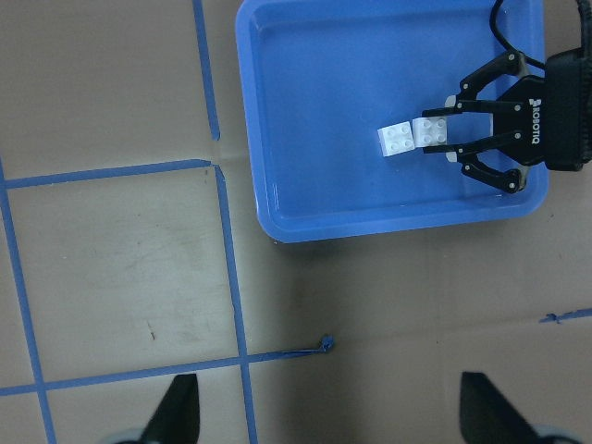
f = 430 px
How far do you reckon pixel x=145, y=299 is from pixel x=163, y=147 (mm)? Return JSON.
Answer: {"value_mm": 177}
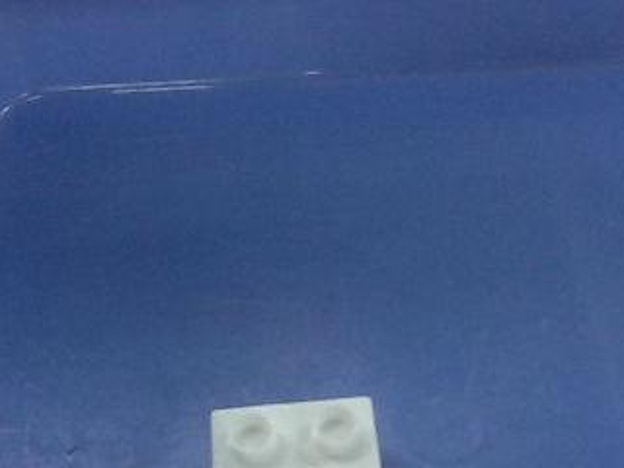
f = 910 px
How far do you reckon pixel x=316, y=340 is from pixel x=344, y=268 (mm)? Return JSON.
Answer: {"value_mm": 22}
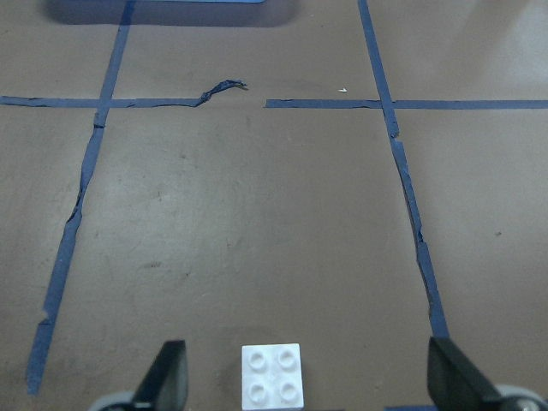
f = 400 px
How far do you reckon pixel x=519, y=99 is from pixel x=482, y=119 (mm)? Return JSON.
Answer: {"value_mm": 48}
